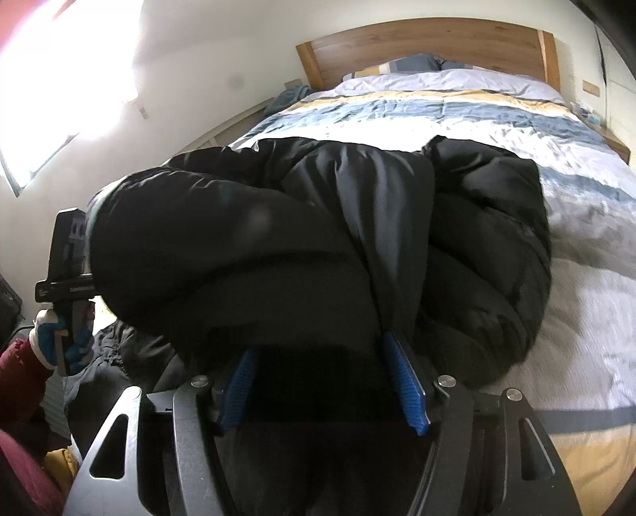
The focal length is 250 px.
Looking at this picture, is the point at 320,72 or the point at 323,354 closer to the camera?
the point at 323,354

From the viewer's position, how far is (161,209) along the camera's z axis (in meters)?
0.093

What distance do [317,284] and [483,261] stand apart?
0.124 meters

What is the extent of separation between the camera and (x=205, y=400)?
65 mm

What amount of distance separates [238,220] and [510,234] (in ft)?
0.649

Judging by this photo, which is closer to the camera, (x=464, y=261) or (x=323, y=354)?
(x=323, y=354)

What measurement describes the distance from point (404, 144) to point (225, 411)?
0.561m

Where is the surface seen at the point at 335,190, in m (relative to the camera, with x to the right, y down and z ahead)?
(0.008, -0.048, 0.145)

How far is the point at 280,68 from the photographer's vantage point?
1.380 meters

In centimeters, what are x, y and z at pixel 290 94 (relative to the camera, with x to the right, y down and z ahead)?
(-22.1, -121.5, 136.9)

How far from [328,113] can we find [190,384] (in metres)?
1.054

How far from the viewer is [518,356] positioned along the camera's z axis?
0.125m

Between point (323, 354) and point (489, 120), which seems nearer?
point (323, 354)

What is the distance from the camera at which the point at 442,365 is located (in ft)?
0.401

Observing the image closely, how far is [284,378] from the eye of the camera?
0.332 ft

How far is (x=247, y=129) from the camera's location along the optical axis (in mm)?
1534

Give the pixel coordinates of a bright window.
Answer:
(47,79)

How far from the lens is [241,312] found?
99mm
